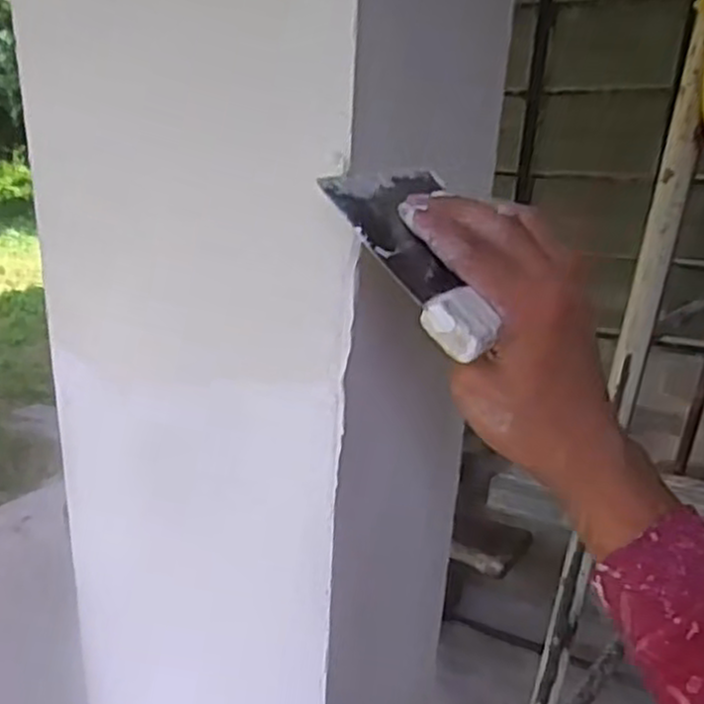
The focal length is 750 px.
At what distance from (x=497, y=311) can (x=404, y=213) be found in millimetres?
75

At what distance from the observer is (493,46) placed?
0.579m

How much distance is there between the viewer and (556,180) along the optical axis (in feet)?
7.230

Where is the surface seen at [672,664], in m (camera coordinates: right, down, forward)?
(0.146, 0.146, 0.344)

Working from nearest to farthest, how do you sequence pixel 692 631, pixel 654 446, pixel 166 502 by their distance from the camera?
pixel 692 631 < pixel 166 502 < pixel 654 446

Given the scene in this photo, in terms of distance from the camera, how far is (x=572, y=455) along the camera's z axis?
1.230ft

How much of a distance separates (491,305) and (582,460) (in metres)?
0.088

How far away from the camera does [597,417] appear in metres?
0.384

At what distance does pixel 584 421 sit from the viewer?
382 mm

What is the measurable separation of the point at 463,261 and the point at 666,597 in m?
0.185

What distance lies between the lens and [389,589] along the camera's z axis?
2.164ft

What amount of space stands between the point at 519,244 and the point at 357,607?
1.304ft

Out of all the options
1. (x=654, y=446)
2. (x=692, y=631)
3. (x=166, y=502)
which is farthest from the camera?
(x=654, y=446)

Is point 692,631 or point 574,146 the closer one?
point 692,631

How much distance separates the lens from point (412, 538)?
663 mm

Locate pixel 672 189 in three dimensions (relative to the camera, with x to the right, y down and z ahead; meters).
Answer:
(0.385, -0.187, 1.009)

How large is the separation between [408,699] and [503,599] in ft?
4.805

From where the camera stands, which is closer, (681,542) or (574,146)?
(681,542)

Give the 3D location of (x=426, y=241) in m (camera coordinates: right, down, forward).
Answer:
(0.036, -0.053, 0.400)

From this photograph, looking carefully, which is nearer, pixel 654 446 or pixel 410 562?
pixel 410 562

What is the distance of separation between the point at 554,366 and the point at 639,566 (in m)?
0.101

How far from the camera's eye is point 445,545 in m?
0.686

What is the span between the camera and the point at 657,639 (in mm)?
349
